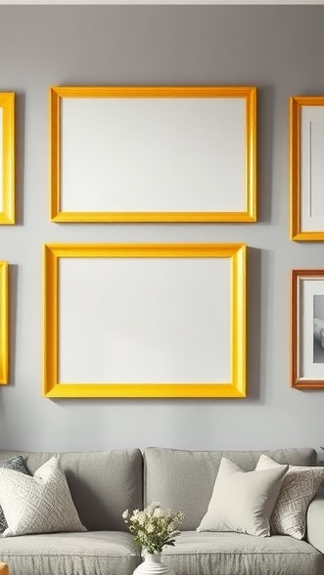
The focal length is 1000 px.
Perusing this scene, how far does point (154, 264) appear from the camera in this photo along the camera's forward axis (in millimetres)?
5284

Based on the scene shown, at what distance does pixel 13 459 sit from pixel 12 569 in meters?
0.74

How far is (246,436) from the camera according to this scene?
525 cm

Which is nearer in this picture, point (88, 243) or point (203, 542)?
point (203, 542)

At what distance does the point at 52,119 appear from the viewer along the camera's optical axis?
5282mm

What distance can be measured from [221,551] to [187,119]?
7.44 ft

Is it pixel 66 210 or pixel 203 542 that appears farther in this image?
pixel 66 210

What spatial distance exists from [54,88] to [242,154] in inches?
40.9

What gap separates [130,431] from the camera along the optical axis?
5246 millimetres

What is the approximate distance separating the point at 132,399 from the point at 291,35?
2.09 m

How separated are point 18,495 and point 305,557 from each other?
134cm

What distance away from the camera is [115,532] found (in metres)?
4.78

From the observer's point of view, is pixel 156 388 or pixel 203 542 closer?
pixel 203 542

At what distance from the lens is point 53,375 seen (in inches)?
205

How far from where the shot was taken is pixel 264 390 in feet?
17.3

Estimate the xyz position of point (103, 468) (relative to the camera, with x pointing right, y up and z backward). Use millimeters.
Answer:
(-293, -905, -4956)

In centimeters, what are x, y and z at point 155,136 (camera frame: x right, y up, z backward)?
(-4, 79, -532)

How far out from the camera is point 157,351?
5.26 metres

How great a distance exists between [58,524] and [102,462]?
1.54 ft

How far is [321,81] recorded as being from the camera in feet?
17.7

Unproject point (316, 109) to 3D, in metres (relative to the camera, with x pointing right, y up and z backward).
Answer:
(0.81, 0.93, -5.35)
